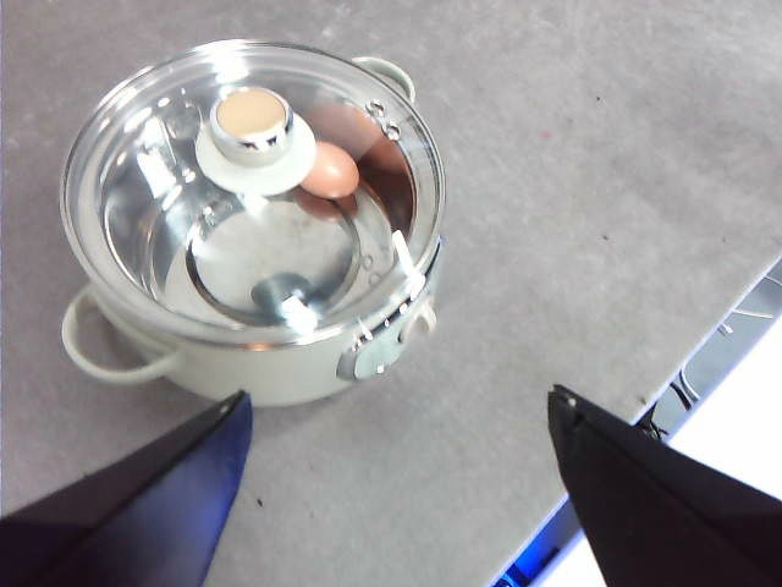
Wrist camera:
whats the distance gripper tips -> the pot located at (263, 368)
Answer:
22.0 cm
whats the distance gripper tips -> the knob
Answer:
23.1 cm
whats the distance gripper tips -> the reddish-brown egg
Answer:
34.3 cm
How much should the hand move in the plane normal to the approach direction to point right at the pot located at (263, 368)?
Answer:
left 8.3 cm / down 8.8 cm
